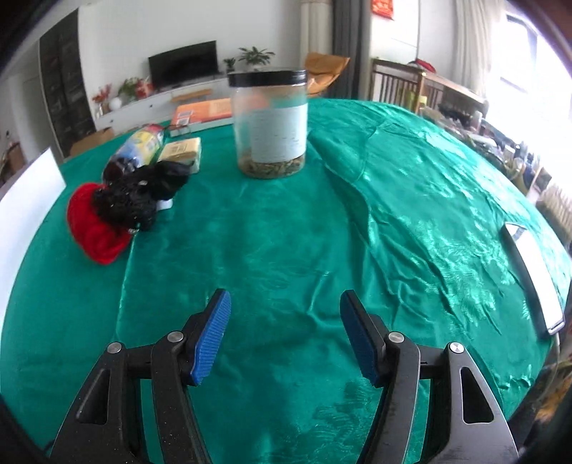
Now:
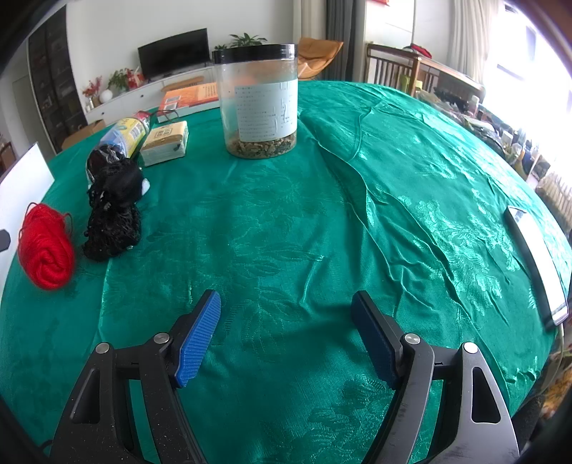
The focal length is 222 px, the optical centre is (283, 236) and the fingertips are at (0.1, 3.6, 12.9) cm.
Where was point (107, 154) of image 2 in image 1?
[124, 167]
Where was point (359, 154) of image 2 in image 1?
[363, 175]
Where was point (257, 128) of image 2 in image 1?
[269, 150]
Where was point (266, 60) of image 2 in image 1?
[279, 85]
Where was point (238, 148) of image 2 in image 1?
[250, 168]
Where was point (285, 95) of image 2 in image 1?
[295, 119]
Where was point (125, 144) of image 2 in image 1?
[141, 157]
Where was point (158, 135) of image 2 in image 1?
[173, 151]
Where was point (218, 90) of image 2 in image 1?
[233, 112]
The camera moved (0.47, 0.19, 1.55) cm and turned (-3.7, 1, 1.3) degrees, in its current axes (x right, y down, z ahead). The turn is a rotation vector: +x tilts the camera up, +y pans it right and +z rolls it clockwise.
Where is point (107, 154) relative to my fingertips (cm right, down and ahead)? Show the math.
In image 1: (124, 167)
Lens distortion: too large to triangulate
Depth ≈ 17.4 cm
Right of the camera ≈ -19.4 cm
Down from the camera ≈ -9.0 cm
Offset = (right, down, depth) - fingertips = (-19.4, -9.0, 17.4) - (0.1, 3.6, 12.9) = (-19.5, -12.6, 4.5) cm
If I closed now, would that point be between the fingertips? no
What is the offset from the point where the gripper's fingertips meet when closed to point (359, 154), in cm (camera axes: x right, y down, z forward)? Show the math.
In image 1: (363, 175)
Lens distortion: small
Without the rotation = (363, 175) rotated by (3.7, -1, -1.3) degrees = (359, 158)
Shift in y = 158 - 154 = 4 px, too small to triangulate
Depth ≈ 22.5 cm
Right of the camera ≈ 8.5 cm
Down from the camera ≈ -9.2 cm
Offset = (right, down, depth) - fingertips = (8.5, -9.2, 22.5) - (0.1, 3.6, 12.9) = (8.4, -12.8, 9.6) cm
If I closed now, would that point be between the fingertips? no
